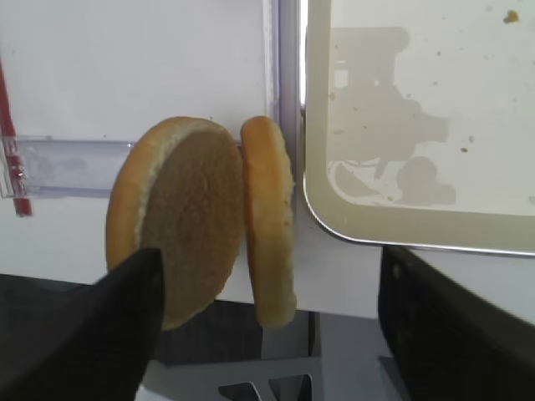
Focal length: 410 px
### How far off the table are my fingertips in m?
0.104 m.

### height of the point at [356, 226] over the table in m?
0.017 m.

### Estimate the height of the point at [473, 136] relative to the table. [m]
0.000 m.

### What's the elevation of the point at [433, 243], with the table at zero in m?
0.024 m.

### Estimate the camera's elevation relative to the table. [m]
0.208 m.

